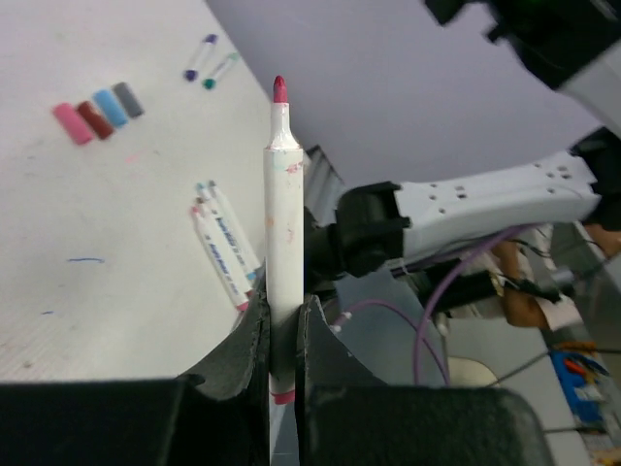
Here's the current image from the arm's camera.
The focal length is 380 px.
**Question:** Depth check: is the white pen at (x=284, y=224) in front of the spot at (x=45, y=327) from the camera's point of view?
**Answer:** Yes.

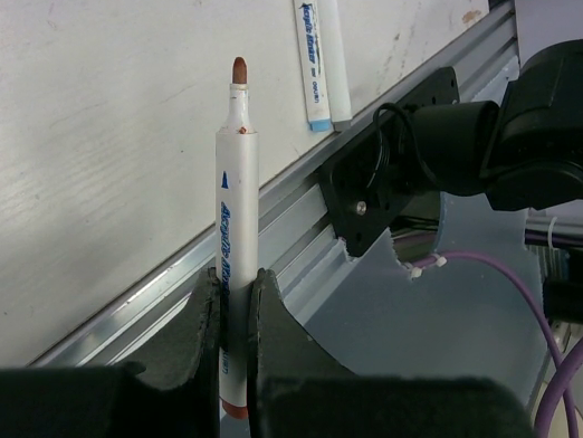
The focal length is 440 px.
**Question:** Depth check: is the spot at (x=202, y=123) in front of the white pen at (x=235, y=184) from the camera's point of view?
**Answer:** No.

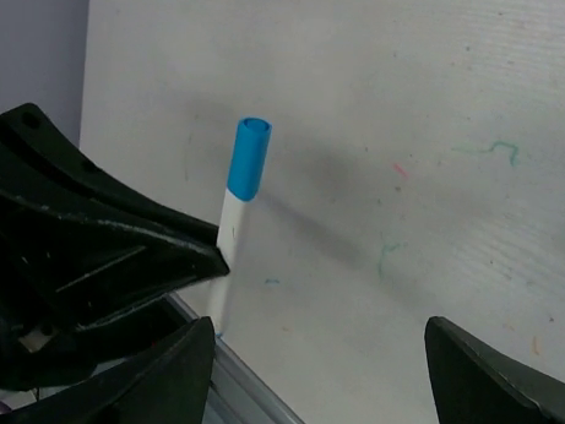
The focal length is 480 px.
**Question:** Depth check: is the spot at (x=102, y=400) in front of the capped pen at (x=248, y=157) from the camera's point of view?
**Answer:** Yes.

